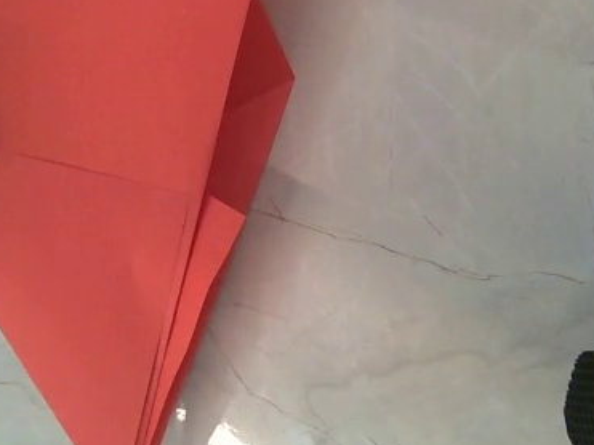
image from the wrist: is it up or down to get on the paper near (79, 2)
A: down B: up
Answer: B: up
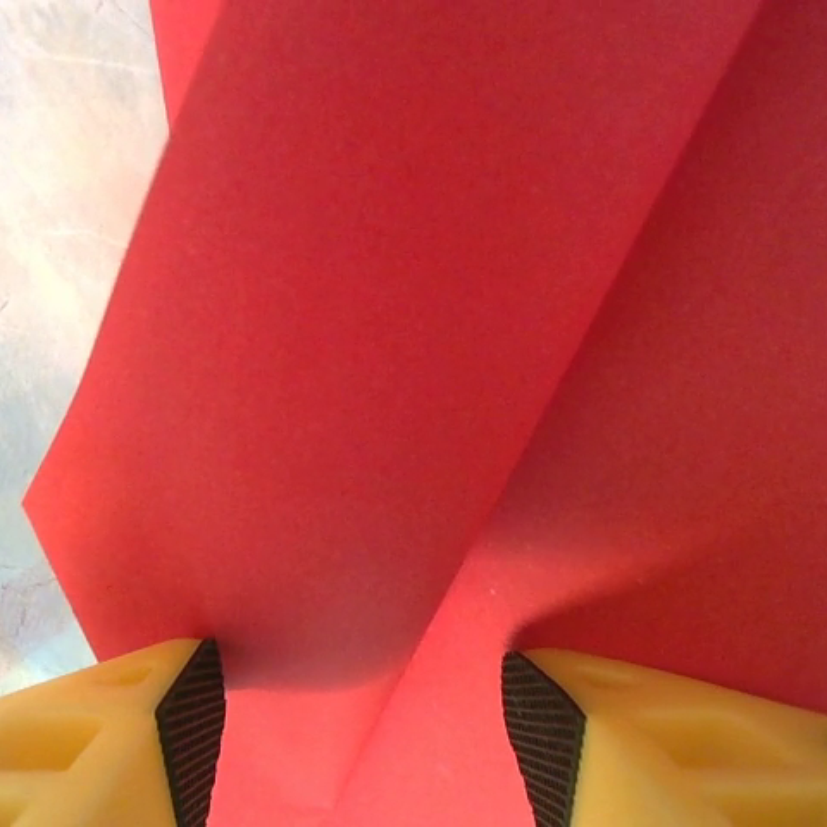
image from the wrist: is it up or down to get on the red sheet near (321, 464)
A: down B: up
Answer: B: up
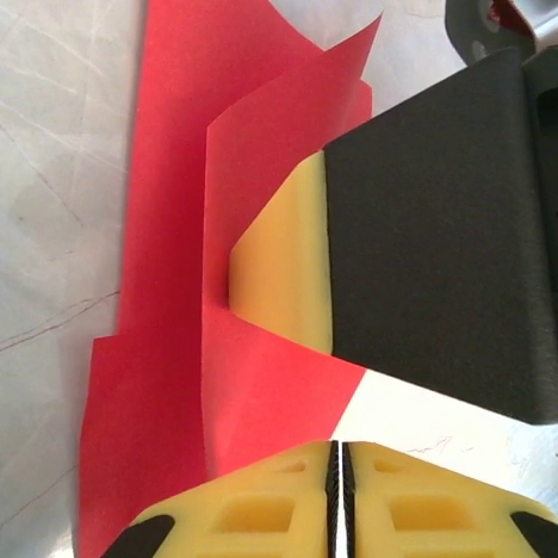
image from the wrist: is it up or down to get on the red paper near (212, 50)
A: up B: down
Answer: A: up
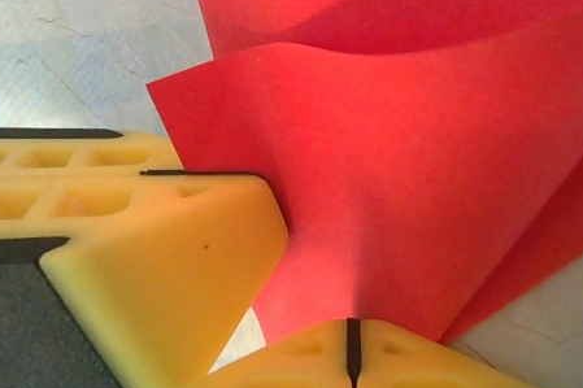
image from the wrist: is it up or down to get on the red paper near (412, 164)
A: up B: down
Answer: A: up
